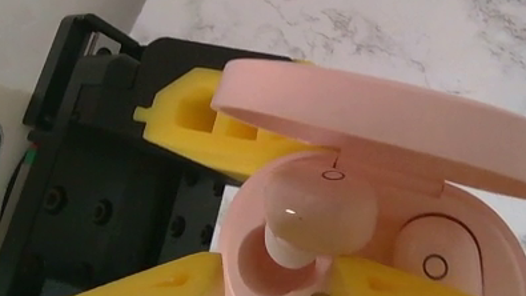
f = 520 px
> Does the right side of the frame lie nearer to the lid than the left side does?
Yes.
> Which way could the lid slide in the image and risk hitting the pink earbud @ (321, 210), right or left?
Left.
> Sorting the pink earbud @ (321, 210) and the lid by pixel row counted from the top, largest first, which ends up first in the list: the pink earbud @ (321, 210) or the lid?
The pink earbud.
